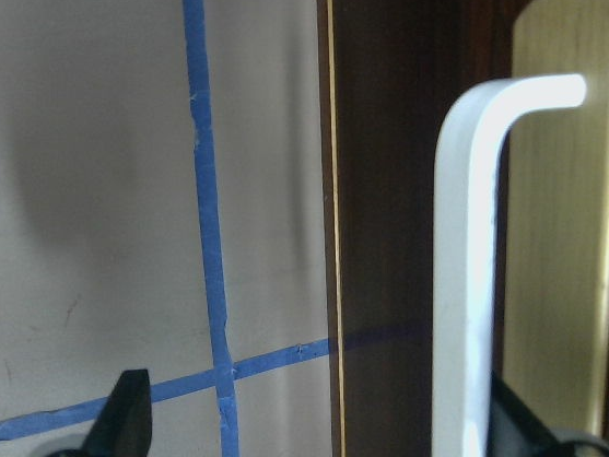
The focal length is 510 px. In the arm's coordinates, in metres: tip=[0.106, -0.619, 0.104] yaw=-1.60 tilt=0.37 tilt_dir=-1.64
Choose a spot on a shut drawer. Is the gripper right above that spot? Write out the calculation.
Shut drawer: pixel (390, 151)
Going straight down, the gripper lands at: (211, 284)
Error right in the image ≈ 0.062 m
Error up in the image ≈ 0.069 m
Image right, in the arm's axes = (cos(yaw), sin(yaw)) = (cos(-1.60), sin(-1.60)) = (-0.029, -1.000)
Image up, in the arm's axes = (-sin(yaw), cos(yaw)) = (1.000, -0.029)
Move = error right * image right + error up * image up = 0.062 * (-0.029, -1.000) + 0.069 * (1.000, -0.029) = (0.067, -0.064) m
Target = tip + move = (0.106, -0.619) + (0.067, -0.064) = (0.173, -0.683) m
Length of the move = sqrt(0.067^2 + (-0.064)^2) = 0.093 m
Lined up (within 0.02 m)? 0.093 >= 0.02, so no
